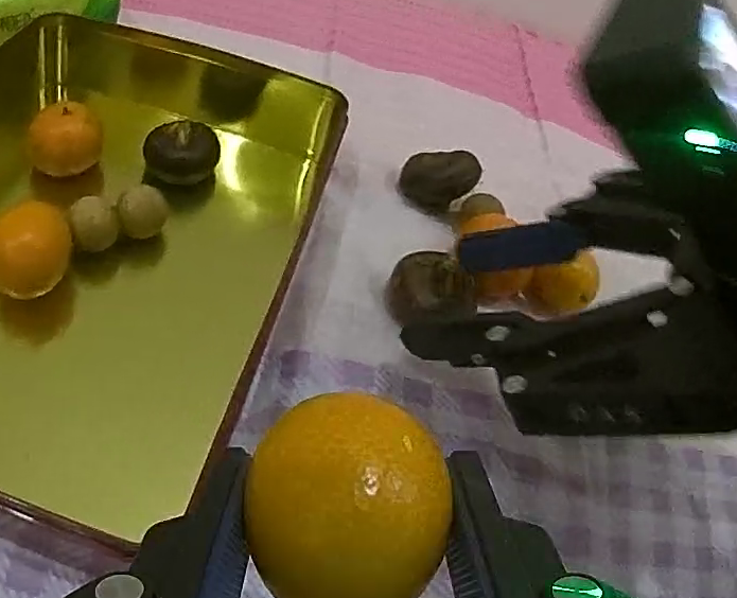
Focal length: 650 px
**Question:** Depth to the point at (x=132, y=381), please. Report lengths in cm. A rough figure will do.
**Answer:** 24

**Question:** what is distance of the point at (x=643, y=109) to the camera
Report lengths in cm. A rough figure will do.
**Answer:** 13

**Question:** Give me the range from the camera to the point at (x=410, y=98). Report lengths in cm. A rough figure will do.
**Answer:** 41

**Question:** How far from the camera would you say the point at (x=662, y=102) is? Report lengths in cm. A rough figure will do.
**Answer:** 13

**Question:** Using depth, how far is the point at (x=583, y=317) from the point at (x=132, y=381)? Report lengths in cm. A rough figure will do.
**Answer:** 17

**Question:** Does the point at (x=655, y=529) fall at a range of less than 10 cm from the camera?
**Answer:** no

